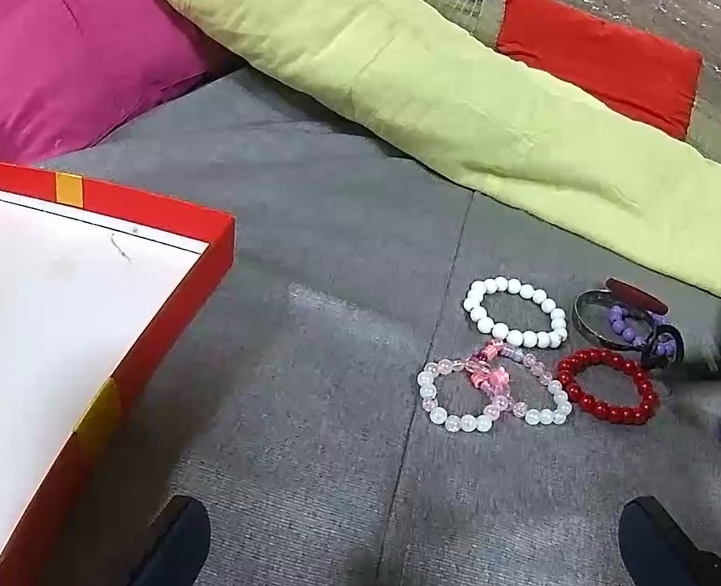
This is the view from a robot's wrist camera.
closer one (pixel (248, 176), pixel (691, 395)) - Pixel (691, 395)
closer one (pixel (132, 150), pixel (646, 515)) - Pixel (646, 515)
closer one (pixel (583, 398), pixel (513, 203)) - Pixel (583, 398)
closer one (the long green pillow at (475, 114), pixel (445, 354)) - Pixel (445, 354)
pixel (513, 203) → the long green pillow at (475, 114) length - 3.4 inches
